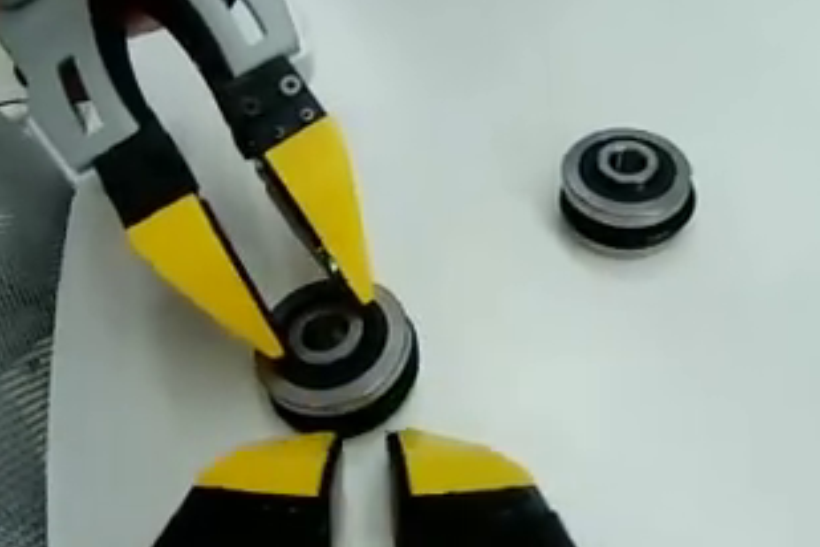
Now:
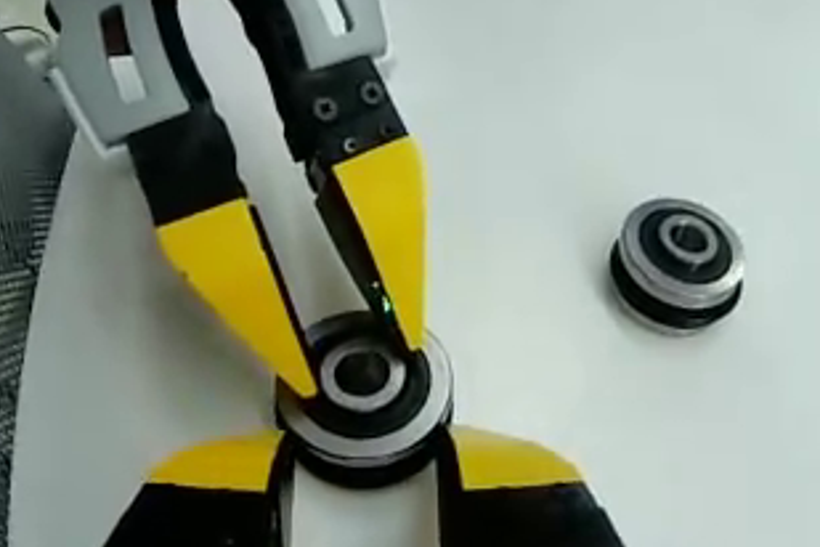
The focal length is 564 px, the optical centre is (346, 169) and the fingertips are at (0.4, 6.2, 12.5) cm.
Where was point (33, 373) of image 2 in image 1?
[57, 390]
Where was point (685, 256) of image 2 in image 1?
[628, 179]
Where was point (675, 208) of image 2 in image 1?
[612, 137]
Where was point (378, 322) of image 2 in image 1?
[335, 286]
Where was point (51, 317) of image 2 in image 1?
[72, 340]
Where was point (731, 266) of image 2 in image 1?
[677, 180]
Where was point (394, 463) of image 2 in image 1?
[360, 410]
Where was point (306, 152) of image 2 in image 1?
[249, 149]
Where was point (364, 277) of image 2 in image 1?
[312, 246]
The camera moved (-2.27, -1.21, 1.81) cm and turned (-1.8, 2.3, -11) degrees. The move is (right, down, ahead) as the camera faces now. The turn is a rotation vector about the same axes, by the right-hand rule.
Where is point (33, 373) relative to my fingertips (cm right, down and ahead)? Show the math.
In image 1: (57, 390)
Lens distortion: too large to triangulate
Estimated depth: about 14.8 cm
Right of the camera: about -9.8 cm
Down from the camera: about 6.4 cm
Offset = (right, down, depth) - fingertips = (-9.8, 6.4, 14.8) - (0.4, 6.2, 12.5) = (-10.2, 0.2, 2.3) cm
Between the fingers? no
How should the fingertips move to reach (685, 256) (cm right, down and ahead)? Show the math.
In image 1: (628, 179)
Lens distortion: too large to triangulate
Estimated depth: about 13.8 cm
Right of the camera: about 9.6 cm
Down from the camera: about 2.5 cm
Offset = (right, down, depth) - fingertips = (9.6, 2.5, 13.8) - (0.4, 6.2, 12.5) = (9.2, -3.7, 1.3) cm
Between the fingers? no
